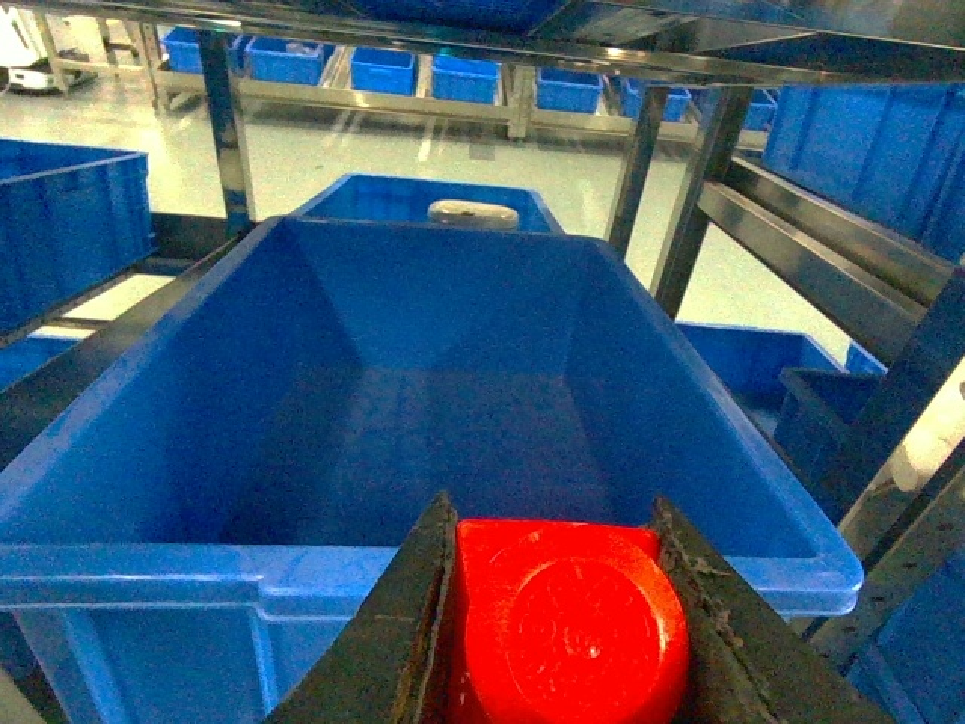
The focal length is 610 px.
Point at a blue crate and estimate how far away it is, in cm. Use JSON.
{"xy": [76, 211], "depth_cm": 83.5}
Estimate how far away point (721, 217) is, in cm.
90.7
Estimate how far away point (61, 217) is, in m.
0.80
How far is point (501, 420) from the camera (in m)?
0.63
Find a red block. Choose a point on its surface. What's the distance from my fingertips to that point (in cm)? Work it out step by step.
Where the fingertips would meet: pixel (547, 510), depth ≈ 10.1 cm
Red block: pixel (570, 626), depth ≈ 7.1 cm
Forward = object depth − fingertip depth = 7.1 − 10.1 = -3.0 cm
Right of the fingertips ≈ 0.0 cm
Down from the fingertips ≈ 0.7 cm
Distance = √(forward² + right² + down²) = √((-3.0)² + 0.0² + 0.7²) = 3.1 cm
